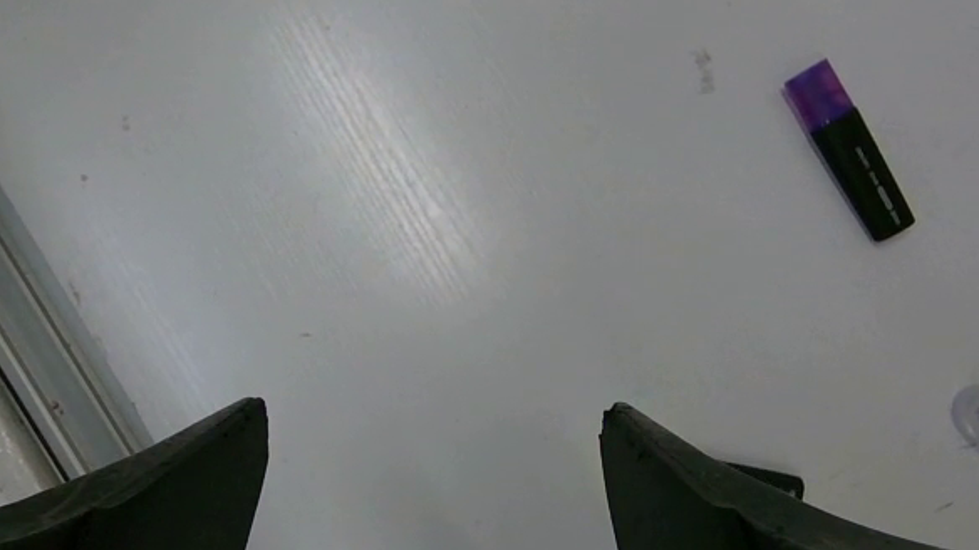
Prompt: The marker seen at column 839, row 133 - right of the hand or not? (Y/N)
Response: Y.

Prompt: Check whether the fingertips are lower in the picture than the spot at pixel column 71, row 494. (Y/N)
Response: N.

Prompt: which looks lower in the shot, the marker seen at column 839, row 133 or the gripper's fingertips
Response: The gripper's fingertips.

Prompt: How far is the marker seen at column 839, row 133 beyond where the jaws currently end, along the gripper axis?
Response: About 23.4 centimeters.

